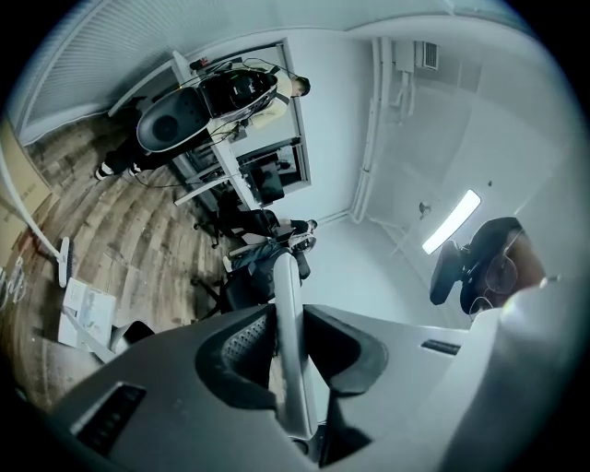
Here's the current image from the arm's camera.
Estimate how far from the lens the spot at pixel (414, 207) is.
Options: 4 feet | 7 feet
7 feet
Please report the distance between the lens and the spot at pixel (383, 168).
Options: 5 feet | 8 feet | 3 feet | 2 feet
8 feet
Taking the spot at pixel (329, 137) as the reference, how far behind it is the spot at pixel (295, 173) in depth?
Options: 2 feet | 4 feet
2 feet
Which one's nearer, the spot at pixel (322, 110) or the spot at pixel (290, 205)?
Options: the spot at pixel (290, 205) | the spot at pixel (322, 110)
the spot at pixel (322, 110)
